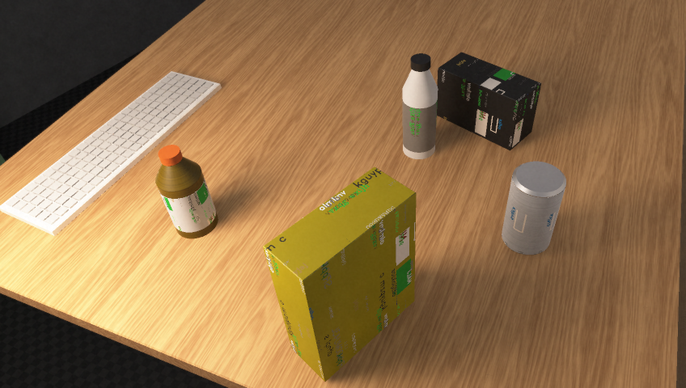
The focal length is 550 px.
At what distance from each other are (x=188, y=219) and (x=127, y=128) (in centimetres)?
32.2

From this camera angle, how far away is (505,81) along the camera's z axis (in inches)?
35.17

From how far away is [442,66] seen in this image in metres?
0.94

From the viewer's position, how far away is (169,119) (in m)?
1.04

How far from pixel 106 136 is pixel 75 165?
8.2 cm

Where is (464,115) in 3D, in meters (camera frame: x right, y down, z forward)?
(0.210, -0.136, 0.953)

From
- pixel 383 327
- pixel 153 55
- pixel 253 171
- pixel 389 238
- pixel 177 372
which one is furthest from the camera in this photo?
pixel 177 372

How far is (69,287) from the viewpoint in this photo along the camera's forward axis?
2.604 feet

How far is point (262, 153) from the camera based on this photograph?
0.97 m

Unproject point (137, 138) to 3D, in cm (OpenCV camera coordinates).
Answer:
(-37.2, -10.0, 100.3)

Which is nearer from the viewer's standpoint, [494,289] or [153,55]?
[494,289]

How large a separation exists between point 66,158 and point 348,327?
2.109 ft

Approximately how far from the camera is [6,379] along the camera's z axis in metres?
1.75

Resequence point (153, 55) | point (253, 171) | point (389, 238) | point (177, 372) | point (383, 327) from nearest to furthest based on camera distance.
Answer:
point (389, 238), point (383, 327), point (253, 171), point (153, 55), point (177, 372)

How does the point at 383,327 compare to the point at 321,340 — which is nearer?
the point at 321,340

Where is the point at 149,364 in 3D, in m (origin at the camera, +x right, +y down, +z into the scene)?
(-0.612, 0.540, 1.747)

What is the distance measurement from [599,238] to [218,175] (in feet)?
1.98

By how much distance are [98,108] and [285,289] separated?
29.25 inches

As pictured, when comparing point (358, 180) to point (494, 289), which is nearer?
point (358, 180)

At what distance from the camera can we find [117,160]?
3.159 ft

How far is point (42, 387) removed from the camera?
172.1cm

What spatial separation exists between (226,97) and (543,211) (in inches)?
26.29

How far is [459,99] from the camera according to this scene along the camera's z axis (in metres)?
0.94
